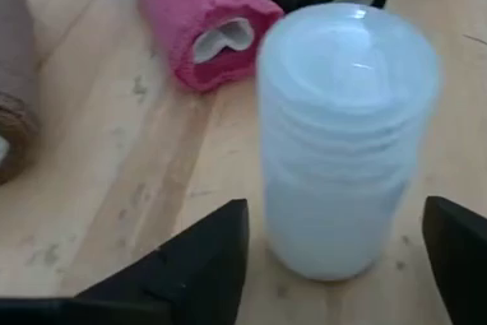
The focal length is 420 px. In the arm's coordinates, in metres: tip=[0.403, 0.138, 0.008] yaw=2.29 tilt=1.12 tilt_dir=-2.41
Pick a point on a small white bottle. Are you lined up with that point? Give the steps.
Small white bottle: at (344, 134)
Where the gripper would land if it went straight down: (334, 215)
Offset right in the image ≈ -0.002 m
Offset up in the image ≈ -0.014 m (measured parallel to the ground, though from here the point appears above the landing spot)
Image right, in the arm's axes = (cos(yaw), sin(yaw)) = (cos(2.29), sin(2.29)) = (-0.659, 0.752)
Image up, in the arm's axes = (-sin(yaw), cos(yaw)) = (-0.752, -0.659)
Move = offset right × image right + offset up × image up = -0.002 × (-0.659, 0.752) + (-0.014) × (-0.752, -0.659) = (0.012, 0.008) m
Target = tip + move = (0.403, 0.138) + (0.012, 0.008) = (0.415, 0.146) m
Distance to move = √(0.012² + 0.008²) = 0.014 m
Lined up (within 0.02 m)? 0.014 < 0.02, so yes
